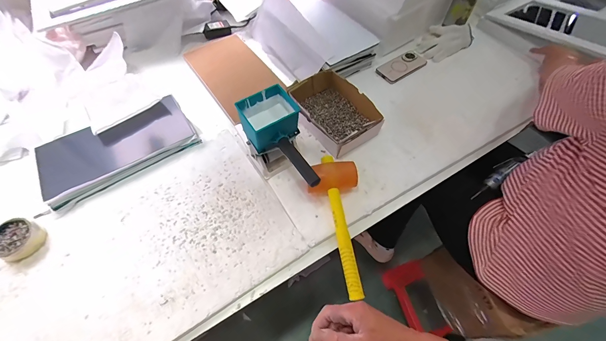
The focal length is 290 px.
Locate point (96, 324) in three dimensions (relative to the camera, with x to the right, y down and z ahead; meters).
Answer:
(-0.389, 0.291, 0.542)

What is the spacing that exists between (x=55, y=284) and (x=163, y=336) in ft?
0.842

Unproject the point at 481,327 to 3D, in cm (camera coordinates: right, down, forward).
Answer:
(51.1, 45.1, 82.5)

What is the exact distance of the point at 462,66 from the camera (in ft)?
3.510

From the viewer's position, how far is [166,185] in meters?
0.710

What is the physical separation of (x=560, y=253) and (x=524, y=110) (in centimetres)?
57.9

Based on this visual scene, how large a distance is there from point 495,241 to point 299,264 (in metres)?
0.458

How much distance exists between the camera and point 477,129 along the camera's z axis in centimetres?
85.4

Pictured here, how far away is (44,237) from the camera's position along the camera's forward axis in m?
0.635

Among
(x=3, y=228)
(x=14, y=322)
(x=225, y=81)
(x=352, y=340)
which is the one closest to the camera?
(x=352, y=340)

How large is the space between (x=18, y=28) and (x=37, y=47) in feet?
0.553

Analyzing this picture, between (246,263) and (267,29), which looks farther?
(267,29)

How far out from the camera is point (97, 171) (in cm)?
75.6

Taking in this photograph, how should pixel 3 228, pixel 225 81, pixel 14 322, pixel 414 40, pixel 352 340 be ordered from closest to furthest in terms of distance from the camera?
pixel 352 340 < pixel 14 322 < pixel 3 228 < pixel 225 81 < pixel 414 40

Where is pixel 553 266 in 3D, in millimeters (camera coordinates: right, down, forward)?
(520, 200, 598)

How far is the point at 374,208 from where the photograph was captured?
69.0 cm

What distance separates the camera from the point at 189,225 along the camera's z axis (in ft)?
2.138

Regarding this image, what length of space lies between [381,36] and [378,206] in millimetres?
613

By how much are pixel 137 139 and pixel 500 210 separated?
3.208ft

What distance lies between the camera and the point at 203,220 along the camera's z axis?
658mm

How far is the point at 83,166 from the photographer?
0.745 metres

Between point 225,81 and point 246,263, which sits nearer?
point 246,263

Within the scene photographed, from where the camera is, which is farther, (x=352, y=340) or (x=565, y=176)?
(x=565, y=176)
